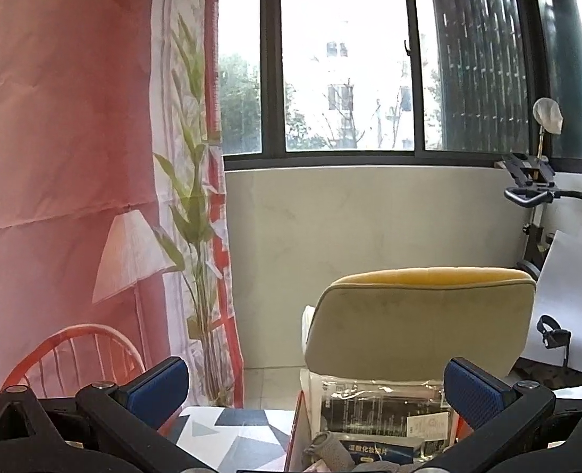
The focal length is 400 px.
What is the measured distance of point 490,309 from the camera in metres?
0.63

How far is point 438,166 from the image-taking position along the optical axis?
6.082ft

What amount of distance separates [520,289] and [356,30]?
1717 mm

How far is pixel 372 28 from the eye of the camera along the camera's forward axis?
6.115ft

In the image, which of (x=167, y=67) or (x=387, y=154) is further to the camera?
(x=387, y=154)

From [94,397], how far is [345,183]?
1826 mm

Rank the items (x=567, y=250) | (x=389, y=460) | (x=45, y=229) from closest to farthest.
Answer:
(x=45, y=229), (x=389, y=460), (x=567, y=250)

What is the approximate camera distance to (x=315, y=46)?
6.168ft

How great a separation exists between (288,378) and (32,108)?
5.876 feet

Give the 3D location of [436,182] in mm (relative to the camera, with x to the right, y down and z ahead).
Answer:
(715, -277, 1863)

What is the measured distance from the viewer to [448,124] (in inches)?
77.09

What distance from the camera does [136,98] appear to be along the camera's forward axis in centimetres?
63.0

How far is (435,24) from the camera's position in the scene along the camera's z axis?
6.163ft

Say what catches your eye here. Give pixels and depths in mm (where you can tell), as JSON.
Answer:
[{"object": "grey cloth roll", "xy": [325, 443], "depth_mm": 492}, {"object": "clear packet", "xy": [381, 406]}, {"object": "box", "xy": [297, 419], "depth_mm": 553}]

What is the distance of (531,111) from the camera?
1.89 meters

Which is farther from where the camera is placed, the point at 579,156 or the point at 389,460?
the point at 579,156

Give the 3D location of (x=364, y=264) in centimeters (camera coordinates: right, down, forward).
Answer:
(36.1, 13.4, 191.9)

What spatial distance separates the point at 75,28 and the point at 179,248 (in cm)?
49.4
